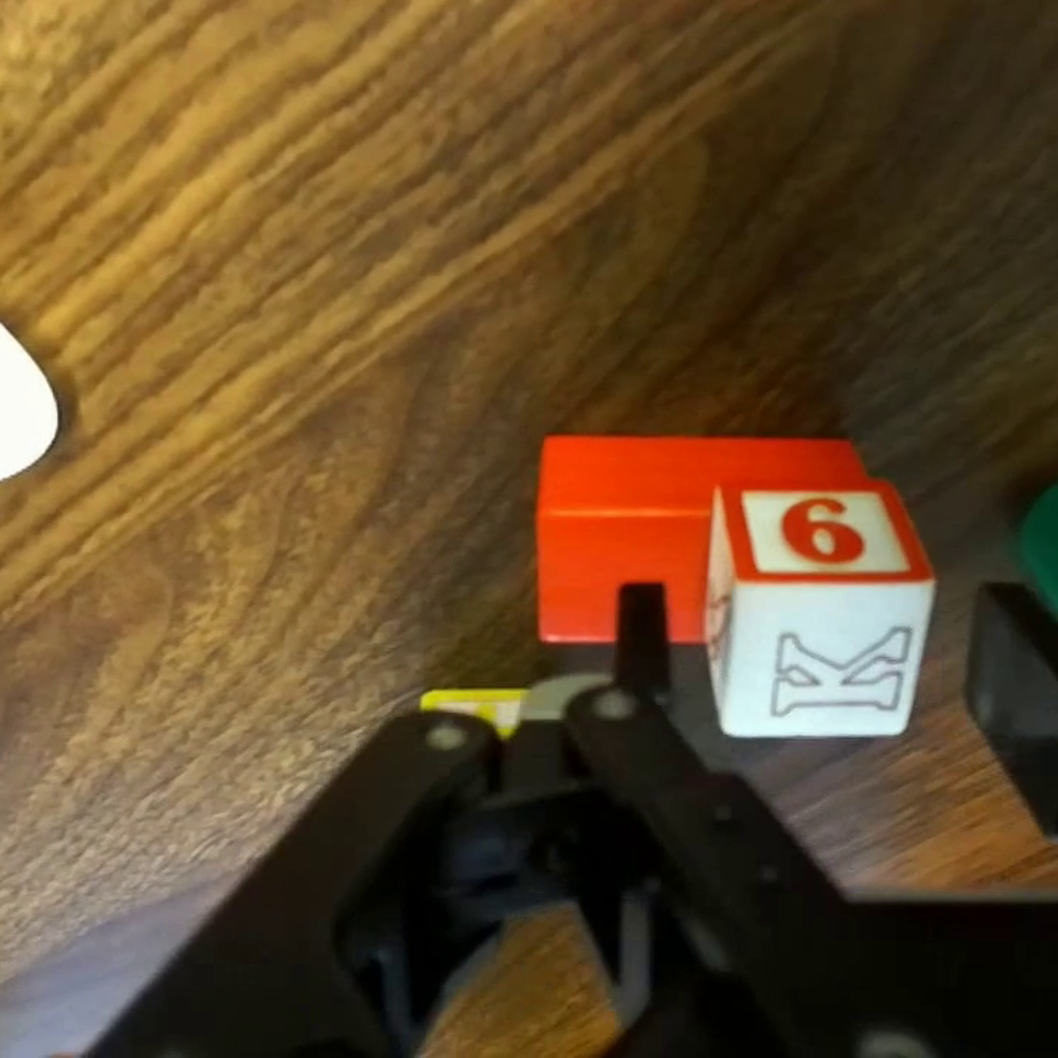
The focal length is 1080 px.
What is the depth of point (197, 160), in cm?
17.8
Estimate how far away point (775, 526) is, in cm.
16.6
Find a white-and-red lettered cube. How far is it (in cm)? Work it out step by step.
Pixel: (820, 575)
Endpoints: (818, 492), (821, 736)
Span in pixels = sqrt((821 - 818)^2 + (736 - 492)^2) = 244 px
True span: about 3.8 cm
Distance = focal length * true span / span in pixels = 1080 * 3.8 / 244 = 16.8 cm
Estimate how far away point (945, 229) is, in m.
0.187
